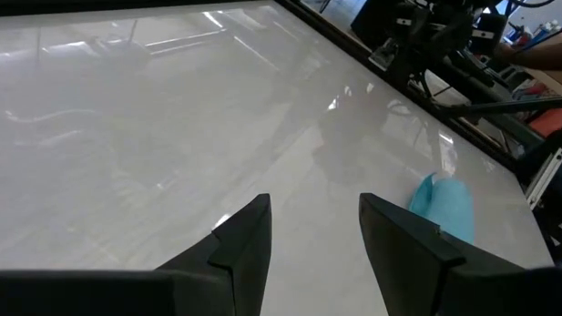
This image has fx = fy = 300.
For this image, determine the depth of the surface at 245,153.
30.4 cm
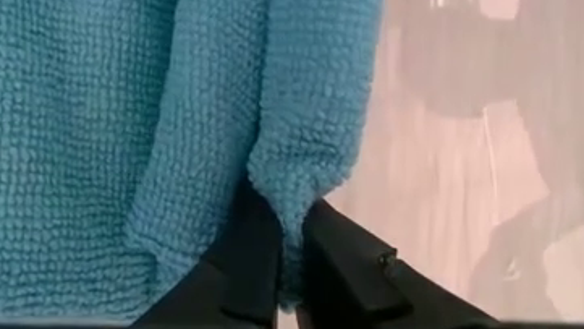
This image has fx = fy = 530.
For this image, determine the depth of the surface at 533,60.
16.1 cm
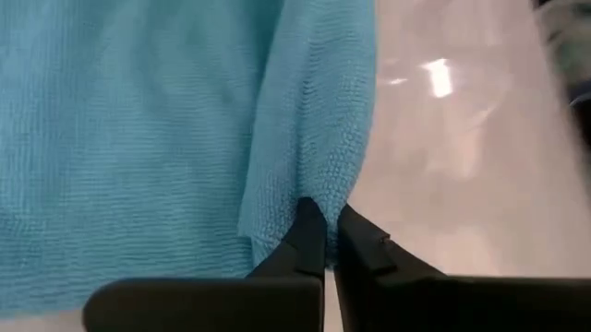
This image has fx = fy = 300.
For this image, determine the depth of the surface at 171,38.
12.4 cm
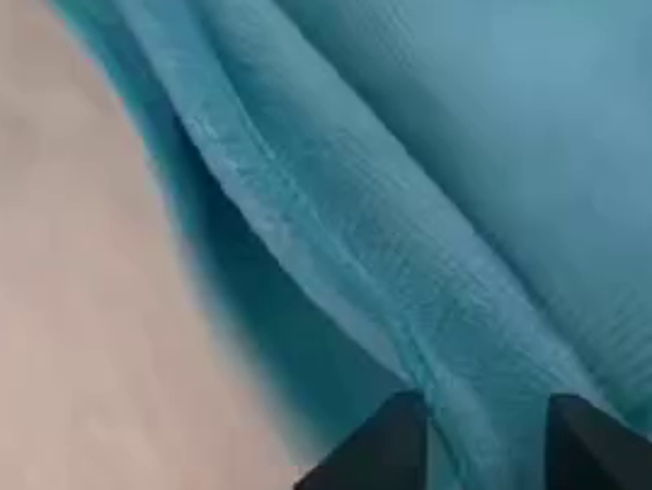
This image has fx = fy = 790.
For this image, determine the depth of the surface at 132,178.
17.9 cm
